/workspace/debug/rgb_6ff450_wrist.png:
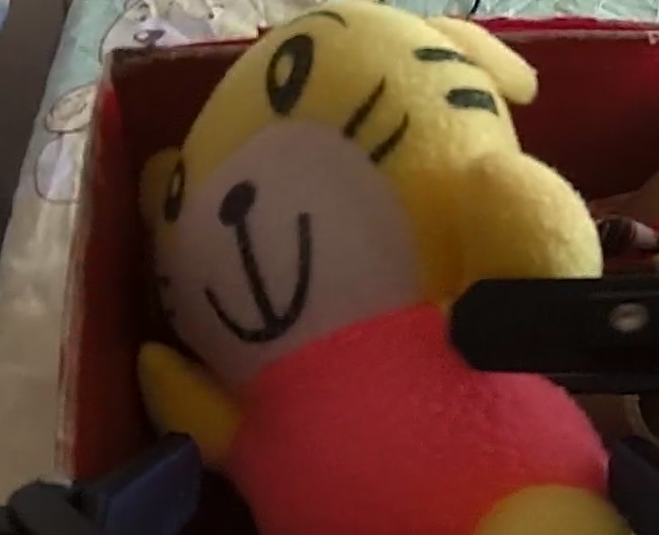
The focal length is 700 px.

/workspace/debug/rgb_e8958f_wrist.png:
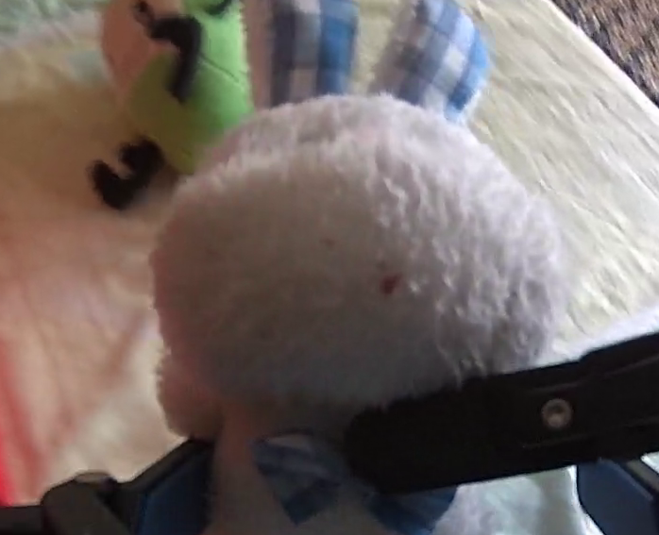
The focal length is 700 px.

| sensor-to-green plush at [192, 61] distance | 27.8 cm. |
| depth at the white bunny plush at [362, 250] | 10.5 cm. |
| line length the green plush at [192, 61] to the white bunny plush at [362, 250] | 20.1 cm. |
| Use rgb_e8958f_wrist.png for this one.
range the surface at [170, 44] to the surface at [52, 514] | 23.8 cm. |
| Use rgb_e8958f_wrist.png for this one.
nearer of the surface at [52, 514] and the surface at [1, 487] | The surface at [52, 514]. |
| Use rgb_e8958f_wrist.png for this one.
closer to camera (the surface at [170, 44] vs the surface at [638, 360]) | The surface at [638, 360]. |
